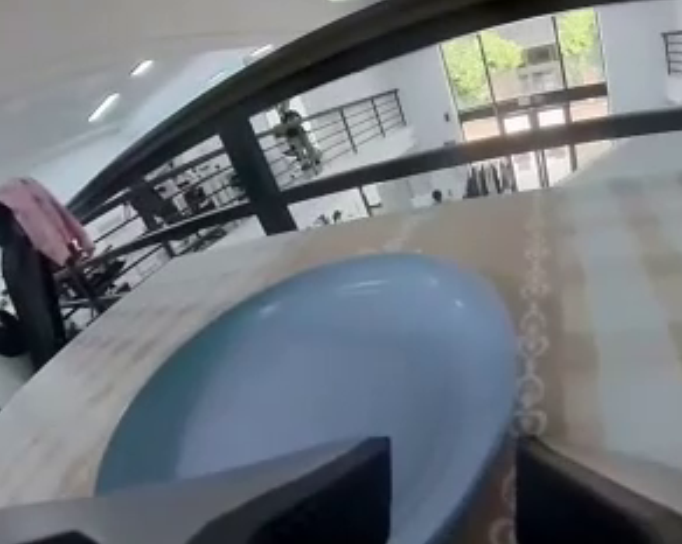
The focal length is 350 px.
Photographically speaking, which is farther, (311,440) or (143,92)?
(143,92)

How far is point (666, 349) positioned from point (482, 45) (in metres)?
7.892

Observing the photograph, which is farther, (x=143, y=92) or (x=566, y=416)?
(x=143, y=92)

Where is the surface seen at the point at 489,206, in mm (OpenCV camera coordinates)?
(160, -74, 360)

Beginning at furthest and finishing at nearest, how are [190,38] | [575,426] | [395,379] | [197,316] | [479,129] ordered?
[479,129] > [190,38] > [197,316] > [395,379] > [575,426]

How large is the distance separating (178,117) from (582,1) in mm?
750

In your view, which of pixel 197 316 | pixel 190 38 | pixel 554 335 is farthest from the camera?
pixel 190 38

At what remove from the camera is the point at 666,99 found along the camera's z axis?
435.2 cm

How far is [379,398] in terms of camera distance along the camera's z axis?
7.65 inches

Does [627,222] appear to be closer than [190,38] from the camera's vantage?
Yes

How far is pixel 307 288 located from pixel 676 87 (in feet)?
24.478

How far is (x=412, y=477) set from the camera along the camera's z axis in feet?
0.471

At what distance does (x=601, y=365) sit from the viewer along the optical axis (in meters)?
0.139

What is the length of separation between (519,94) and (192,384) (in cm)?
796.9

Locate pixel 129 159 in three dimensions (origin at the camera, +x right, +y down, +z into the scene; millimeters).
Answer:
(-550, -275, 877)

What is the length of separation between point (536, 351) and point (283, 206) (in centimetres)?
63.3

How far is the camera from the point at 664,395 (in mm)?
107

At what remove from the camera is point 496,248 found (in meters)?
0.277

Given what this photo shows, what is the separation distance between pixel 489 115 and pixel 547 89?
1.372 m

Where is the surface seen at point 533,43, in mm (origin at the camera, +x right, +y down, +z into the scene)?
(3506, -4621, 5477)

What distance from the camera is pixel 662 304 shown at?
0.475 ft

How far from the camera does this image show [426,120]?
7209mm

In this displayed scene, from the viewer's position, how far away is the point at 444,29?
0.396m
